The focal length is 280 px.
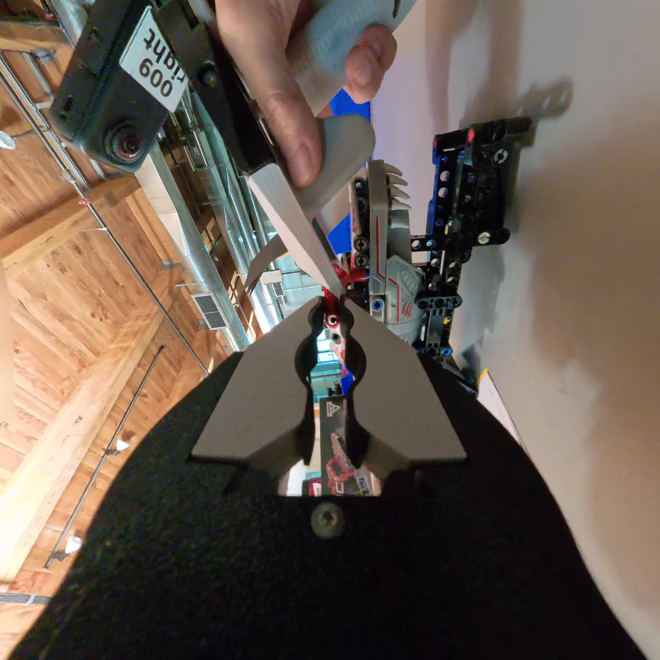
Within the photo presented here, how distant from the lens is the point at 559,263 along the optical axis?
10.6 centimetres

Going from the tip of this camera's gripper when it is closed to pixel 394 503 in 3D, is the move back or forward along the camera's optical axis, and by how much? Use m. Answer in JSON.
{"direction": "back", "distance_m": 0.100}

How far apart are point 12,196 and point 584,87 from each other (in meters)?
3.646

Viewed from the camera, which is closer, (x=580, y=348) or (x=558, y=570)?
(x=558, y=570)

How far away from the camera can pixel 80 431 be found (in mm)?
2296

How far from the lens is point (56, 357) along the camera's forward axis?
250.4cm

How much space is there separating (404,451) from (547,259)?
0.101 metres

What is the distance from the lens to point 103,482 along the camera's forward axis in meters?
2.819

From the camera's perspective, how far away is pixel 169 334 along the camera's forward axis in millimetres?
4159

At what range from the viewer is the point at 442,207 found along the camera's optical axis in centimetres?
13.5

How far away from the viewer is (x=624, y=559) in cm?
9.5

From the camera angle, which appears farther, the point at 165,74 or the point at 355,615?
the point at 165,74

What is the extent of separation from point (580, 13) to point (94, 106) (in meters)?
0.209

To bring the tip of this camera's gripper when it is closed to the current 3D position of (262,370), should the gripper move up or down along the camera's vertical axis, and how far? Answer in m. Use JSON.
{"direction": "down", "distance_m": 0.027}

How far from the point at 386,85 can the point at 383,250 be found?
0.311 metres

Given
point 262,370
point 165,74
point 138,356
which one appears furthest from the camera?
point 138,356

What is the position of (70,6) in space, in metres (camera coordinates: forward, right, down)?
(2.170, -2.030, -2.539)

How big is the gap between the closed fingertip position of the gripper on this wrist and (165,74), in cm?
16.1

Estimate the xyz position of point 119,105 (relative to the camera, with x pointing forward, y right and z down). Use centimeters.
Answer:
(14.9, -11.4, -12.1)

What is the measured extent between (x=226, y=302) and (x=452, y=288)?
446.6cm

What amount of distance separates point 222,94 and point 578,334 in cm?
16.6

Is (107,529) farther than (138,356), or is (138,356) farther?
(138,356)

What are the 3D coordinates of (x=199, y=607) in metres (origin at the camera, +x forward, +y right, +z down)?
(0.040, -0.019, 0.040)

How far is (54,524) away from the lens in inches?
91.72

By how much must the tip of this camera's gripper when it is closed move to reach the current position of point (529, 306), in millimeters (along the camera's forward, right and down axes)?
(-27, 91, 4)

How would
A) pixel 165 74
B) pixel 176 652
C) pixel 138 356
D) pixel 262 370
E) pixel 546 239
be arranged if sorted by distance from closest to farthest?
pixel 176 652
pixel 262 370
pixel 546 239
pixel 165 74
pixel 138 356

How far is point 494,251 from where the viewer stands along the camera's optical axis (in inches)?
5.81
